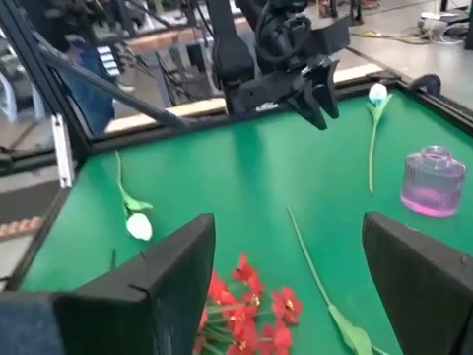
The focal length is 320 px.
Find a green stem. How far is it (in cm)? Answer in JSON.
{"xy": [300, 237], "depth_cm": 41.8}
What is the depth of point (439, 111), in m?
0.604
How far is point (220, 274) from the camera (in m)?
0.391
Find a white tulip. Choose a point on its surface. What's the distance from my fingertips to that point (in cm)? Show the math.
Where the fingertips would meet: pixel (286, 229), depth ≈ 10.9 cm
White tulip: pixel (137, 223), depth ≈ 45.3 cm
Ahead = object depth − fingertip depth = 45.3 − 10.9 = 34.4 cm
Right of the fingertips ≈ -17.8 cm
Down from the fingertips ≈ 5.1 cm
Total distance = √(ahead² + right² + down²) = √(34.4² + (-17.8)² + 5.1²) = 39.1 cm
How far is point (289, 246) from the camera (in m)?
0.410
